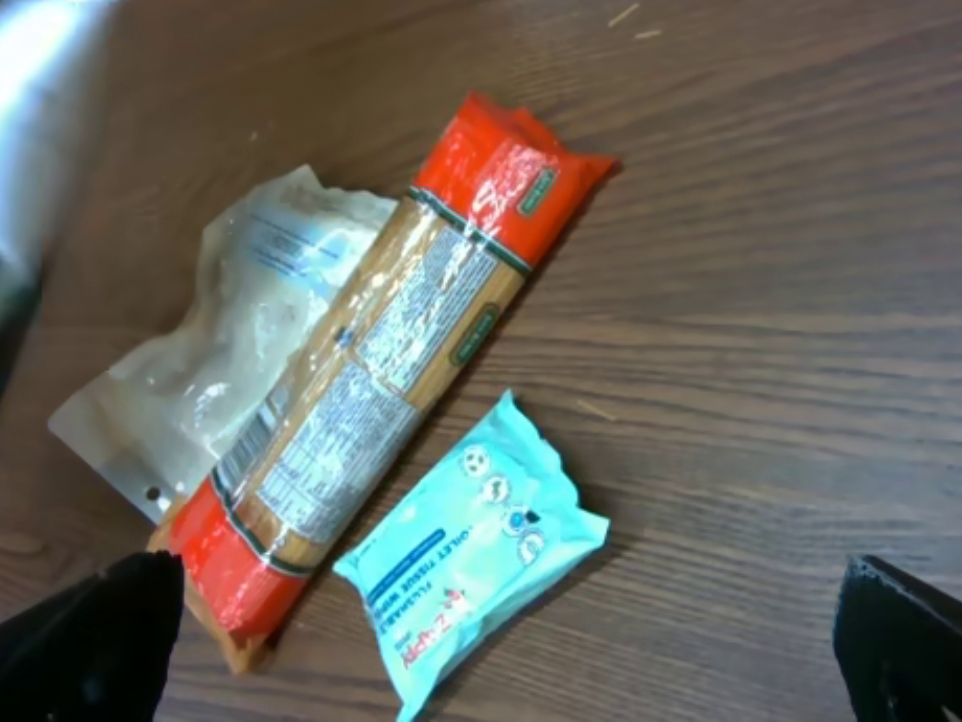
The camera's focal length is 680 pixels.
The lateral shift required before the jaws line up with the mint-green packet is 6 millimeters left.
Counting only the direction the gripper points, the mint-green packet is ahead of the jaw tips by 145 millimeters.
